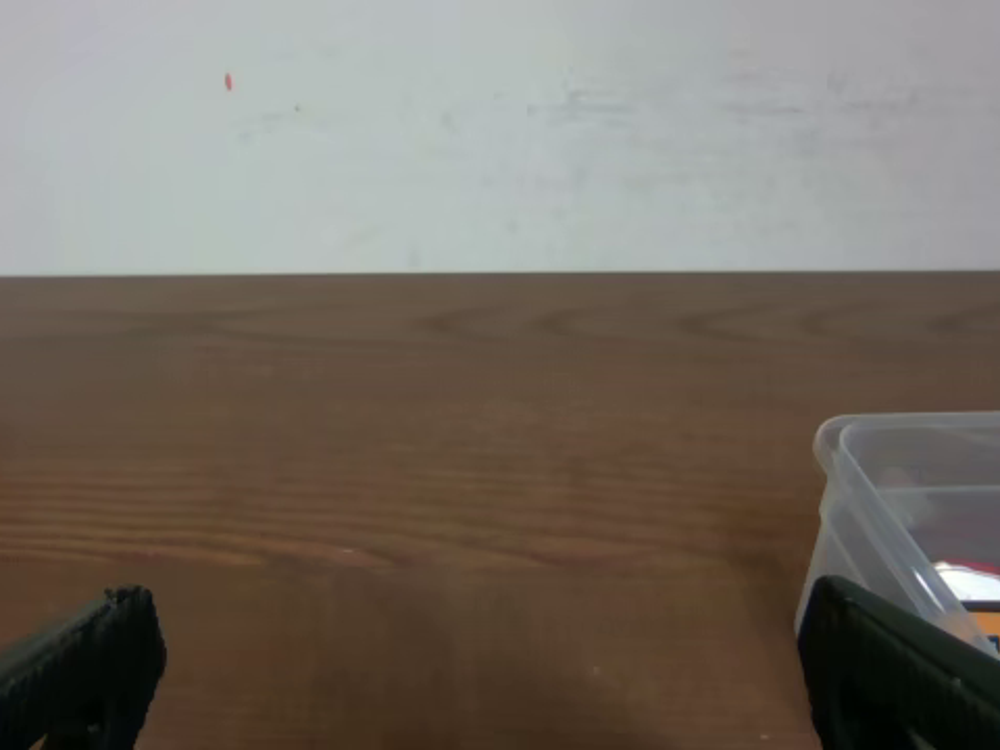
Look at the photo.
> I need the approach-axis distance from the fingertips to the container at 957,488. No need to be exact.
15 cm
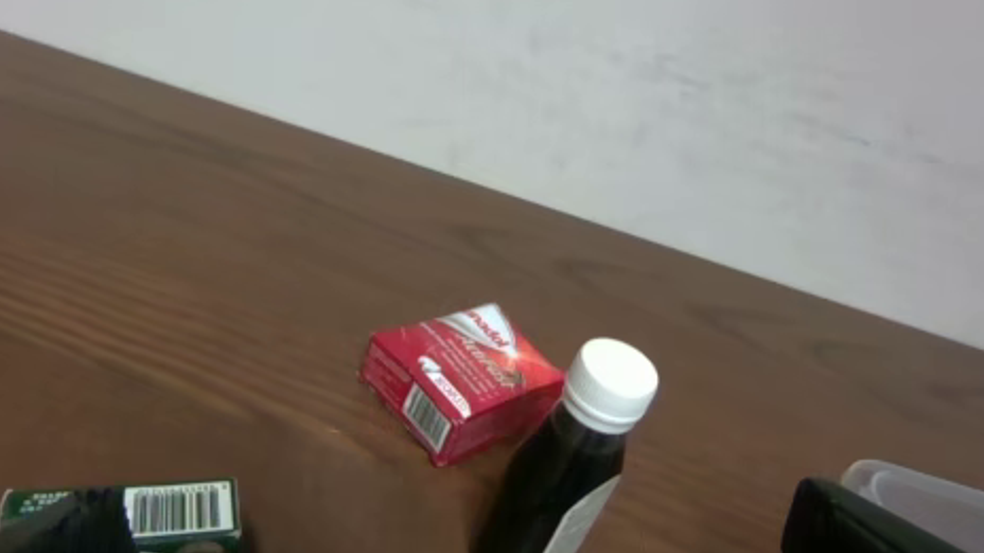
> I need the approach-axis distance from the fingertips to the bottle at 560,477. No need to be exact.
13 cm
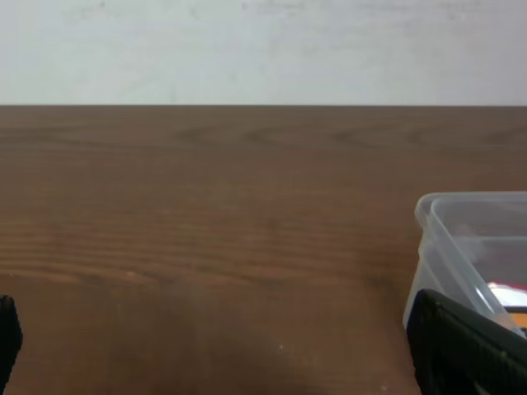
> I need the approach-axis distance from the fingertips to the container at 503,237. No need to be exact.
15 cm
